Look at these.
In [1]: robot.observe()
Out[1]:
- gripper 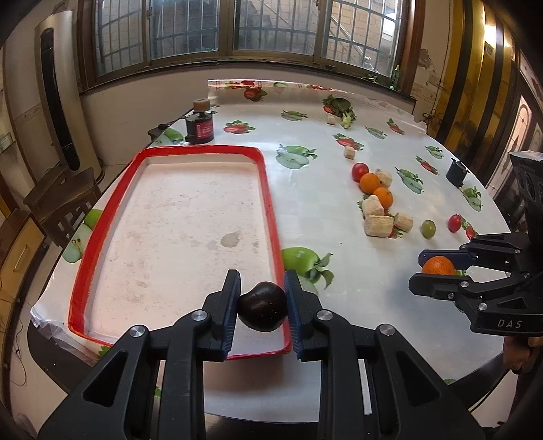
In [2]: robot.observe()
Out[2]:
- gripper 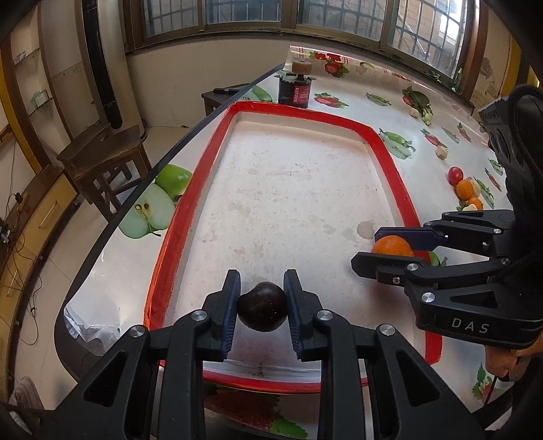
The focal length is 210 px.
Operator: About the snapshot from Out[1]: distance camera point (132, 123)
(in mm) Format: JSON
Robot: {"estimate_mm": 1388}
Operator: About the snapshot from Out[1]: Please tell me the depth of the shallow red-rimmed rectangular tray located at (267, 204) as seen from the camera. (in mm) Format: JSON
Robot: {"estimate_mm": 254}
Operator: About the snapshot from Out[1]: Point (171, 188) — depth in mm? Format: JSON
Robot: {"estimate_mm": 283}
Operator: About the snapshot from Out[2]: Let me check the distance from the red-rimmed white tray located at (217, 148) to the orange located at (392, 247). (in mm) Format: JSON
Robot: {"estimate_mm": 188}
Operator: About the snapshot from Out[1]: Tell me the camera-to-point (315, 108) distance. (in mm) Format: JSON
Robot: {"estimate_mm": 608}
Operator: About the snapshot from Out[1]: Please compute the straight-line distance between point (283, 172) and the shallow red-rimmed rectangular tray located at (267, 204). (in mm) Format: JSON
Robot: {"estimate_mm": 111}
